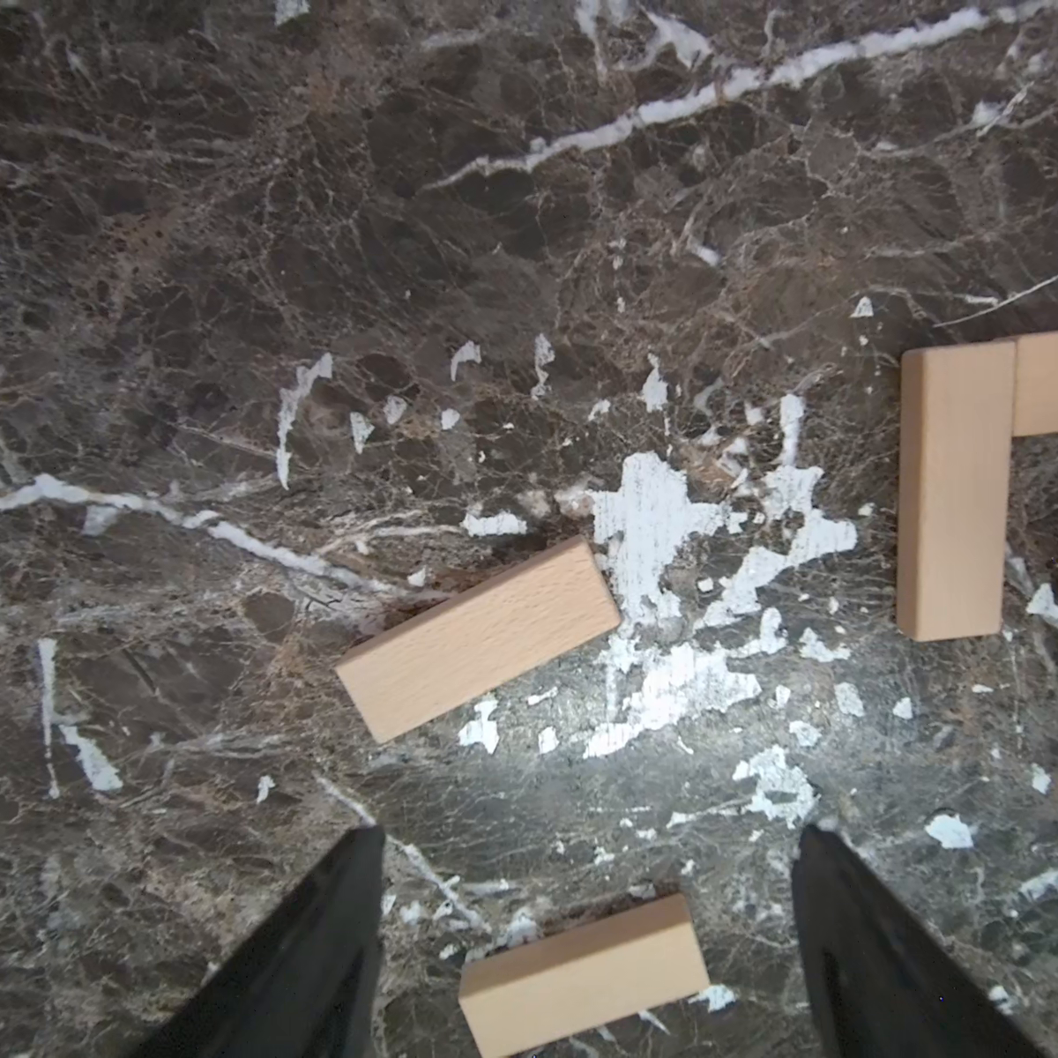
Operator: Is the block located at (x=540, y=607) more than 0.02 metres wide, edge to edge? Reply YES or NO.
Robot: YES.
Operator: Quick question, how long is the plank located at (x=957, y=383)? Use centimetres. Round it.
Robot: Roughly 9 centimetres at its longest.
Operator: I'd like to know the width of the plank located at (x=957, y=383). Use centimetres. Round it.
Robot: Something like 3 centimetres.
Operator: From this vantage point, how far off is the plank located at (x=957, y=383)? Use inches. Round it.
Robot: It's 7 inches away.
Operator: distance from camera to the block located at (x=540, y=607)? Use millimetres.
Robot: Depth: 189 millimetres.
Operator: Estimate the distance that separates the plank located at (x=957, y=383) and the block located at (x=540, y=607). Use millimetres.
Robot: Just about 146 millimetres.
